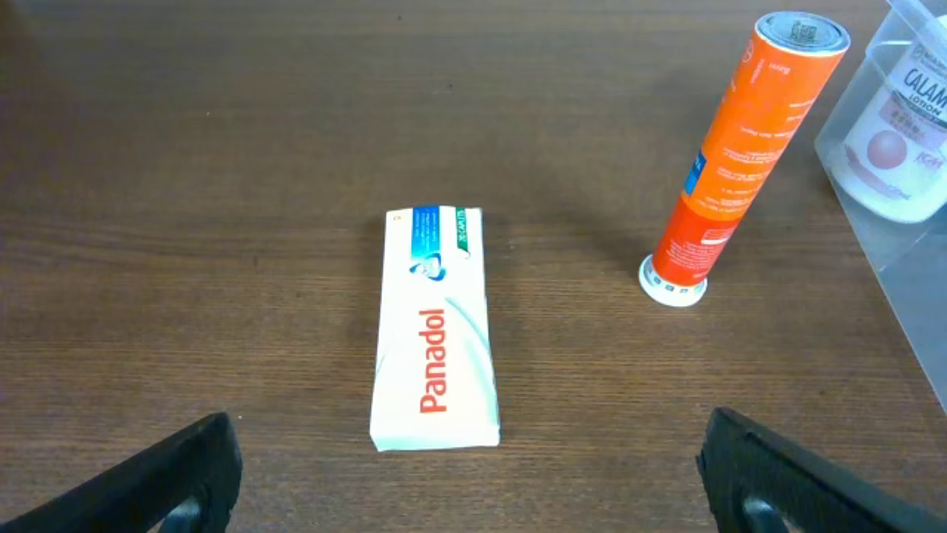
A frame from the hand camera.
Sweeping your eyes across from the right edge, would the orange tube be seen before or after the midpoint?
Before
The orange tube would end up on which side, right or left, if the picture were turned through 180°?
Left
